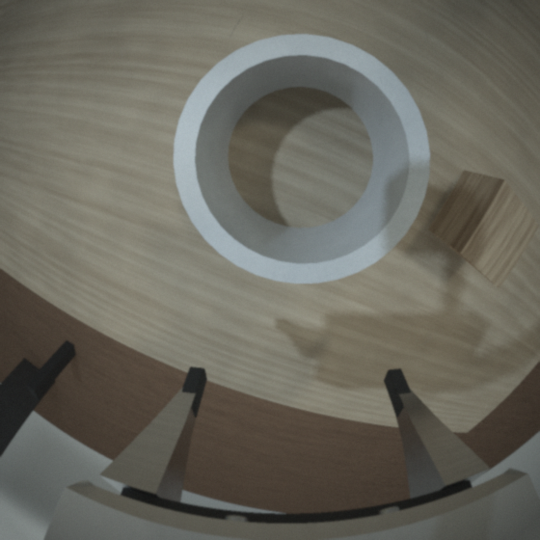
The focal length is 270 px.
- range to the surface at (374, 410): 21 centimetres
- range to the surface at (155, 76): 11 centimetres
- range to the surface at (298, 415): 161 centimetres
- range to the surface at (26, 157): 13 centimetres
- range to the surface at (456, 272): 14 centimetres
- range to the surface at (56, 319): 151 centimetres
